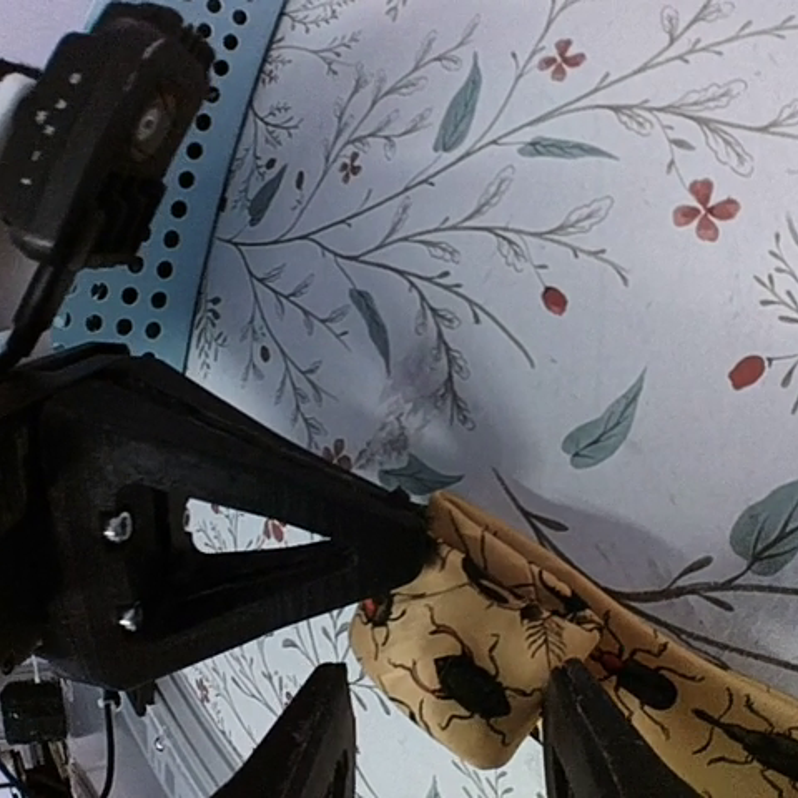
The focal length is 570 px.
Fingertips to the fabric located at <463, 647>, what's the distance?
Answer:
17 mm.
